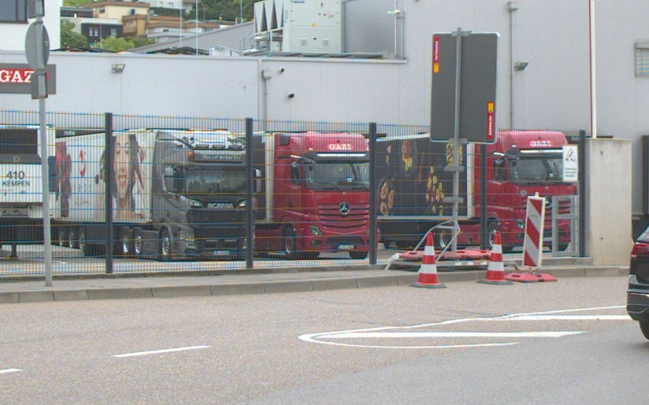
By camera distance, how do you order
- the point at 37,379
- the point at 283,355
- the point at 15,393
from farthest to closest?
the point at 283,355 > the point at 37,379 > the point at 15,393

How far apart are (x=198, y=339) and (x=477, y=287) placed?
9.59 meters

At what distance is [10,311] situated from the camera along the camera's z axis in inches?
883

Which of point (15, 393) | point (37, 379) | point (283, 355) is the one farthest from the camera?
point (283, 355)

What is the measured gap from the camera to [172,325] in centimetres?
2136

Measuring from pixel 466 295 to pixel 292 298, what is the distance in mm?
2700

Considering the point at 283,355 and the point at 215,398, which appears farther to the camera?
the point at 283,355

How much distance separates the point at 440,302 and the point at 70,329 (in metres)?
7.00

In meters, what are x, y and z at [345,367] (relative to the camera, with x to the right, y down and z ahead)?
(0.18, 1.39, 17.78)

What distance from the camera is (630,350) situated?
67.2 feet

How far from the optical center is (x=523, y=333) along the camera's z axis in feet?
72.1

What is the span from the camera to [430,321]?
2319 centimetres

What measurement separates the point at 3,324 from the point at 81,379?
16.4 ft

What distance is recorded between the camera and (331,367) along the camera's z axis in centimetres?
1777

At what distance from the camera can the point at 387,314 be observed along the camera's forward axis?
23.8 m

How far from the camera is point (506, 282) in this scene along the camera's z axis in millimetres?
29988

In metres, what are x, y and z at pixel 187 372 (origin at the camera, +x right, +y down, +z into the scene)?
(-1.10, 1.36, 16.76)

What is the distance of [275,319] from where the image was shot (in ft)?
74.2

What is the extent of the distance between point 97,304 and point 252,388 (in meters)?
8.02

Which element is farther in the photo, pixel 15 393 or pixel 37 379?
pixel 37 379

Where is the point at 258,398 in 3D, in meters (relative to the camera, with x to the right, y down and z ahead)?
(-0.47, 1.40, 15.10)

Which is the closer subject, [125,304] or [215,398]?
[215,398]

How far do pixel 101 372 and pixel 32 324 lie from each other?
14.7 ft
